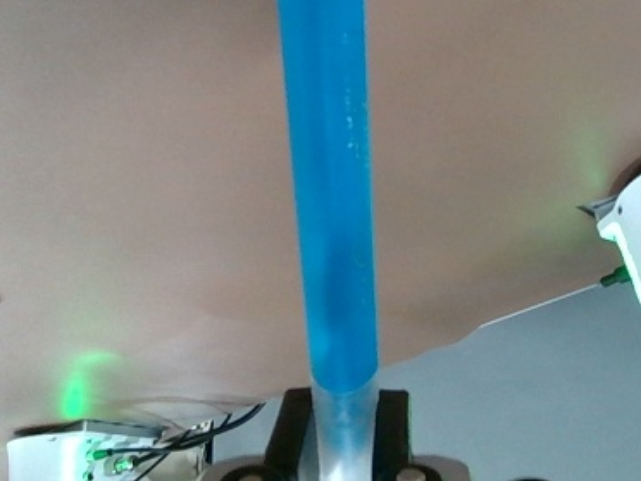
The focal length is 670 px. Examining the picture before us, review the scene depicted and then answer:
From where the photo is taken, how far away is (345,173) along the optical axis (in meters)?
0.123

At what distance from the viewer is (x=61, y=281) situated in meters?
0.615

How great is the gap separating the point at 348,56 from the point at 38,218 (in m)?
0.445

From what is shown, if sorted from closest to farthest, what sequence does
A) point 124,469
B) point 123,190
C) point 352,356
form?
1. point 352,356
2. point 123,190
3. point 124,469

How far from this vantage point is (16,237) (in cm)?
52.9

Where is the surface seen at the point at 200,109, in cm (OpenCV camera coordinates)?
(-7.0, -7.8, 39.7)

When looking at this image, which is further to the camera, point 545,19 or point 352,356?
point 545,19

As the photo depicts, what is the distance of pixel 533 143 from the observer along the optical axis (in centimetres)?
45.1

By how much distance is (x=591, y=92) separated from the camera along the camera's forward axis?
0.402 meters

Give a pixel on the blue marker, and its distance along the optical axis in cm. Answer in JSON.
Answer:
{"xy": [326, 145], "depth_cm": 12.0}

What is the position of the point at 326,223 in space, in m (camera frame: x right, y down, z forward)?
(0.001, -0.003, 0.129)

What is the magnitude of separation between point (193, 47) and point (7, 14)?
86 millimetres

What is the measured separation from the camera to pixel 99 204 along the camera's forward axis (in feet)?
1.617

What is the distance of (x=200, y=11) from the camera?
12.81 inches

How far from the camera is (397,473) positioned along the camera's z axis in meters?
0.123

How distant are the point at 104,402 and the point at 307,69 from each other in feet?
3.264

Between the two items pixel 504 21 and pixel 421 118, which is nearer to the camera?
pixel 504 21

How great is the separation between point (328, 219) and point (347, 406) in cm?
4.8
